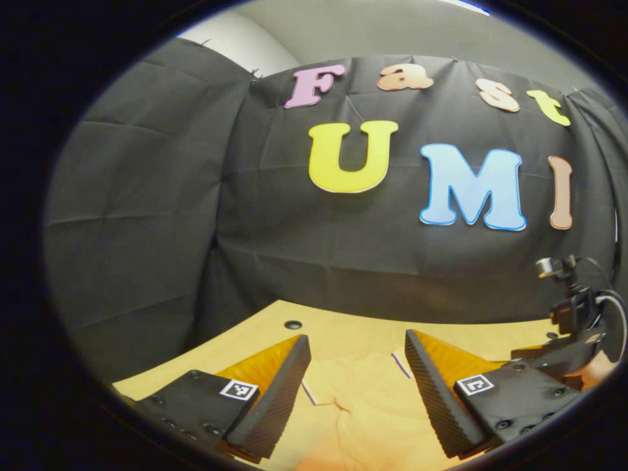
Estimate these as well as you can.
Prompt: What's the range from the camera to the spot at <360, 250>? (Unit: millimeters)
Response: Approximately 722 millimeters

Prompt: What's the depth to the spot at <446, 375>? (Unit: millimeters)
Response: Approximately 64 millimeters

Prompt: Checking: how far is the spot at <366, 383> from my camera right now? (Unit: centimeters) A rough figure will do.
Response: Approximately 34 centimeters

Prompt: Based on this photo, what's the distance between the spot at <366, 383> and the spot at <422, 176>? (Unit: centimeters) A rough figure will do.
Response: Approximately 72 centimeters

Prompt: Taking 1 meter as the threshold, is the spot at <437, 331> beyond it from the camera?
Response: No

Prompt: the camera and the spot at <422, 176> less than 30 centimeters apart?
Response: No

